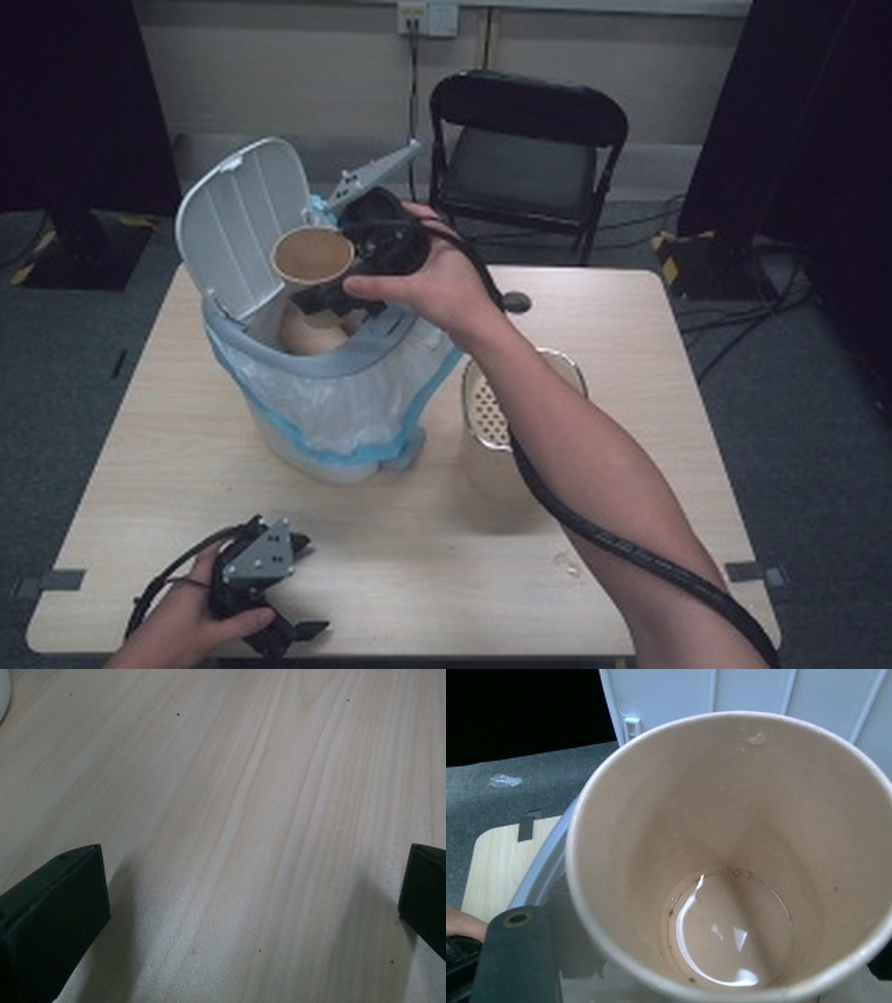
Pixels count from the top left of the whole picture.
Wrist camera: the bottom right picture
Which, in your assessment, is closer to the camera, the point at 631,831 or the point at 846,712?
the point at 631,831

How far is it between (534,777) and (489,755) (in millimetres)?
229

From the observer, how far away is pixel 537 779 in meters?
1.511

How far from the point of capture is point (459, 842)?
1319 millimetres

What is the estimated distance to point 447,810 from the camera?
1.428 meters

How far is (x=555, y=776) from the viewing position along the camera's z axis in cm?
151.5

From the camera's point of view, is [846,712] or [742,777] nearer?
[742,777]

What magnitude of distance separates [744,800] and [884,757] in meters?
0.074

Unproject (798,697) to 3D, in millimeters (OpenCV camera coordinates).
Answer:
(57, -61, 128)

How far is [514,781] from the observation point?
1.515 metres

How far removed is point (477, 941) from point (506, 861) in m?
0.184

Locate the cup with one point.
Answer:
(742, 857)

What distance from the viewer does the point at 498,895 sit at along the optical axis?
1.365 feet

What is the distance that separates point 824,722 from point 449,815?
1642 millimetres

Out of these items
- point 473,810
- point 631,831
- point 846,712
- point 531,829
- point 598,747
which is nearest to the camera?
point 631,831

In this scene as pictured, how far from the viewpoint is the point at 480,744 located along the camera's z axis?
49.70 inches

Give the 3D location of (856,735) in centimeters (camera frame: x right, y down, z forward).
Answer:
(8.3, -4.5, 12.6)

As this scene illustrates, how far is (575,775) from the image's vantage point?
1510mm
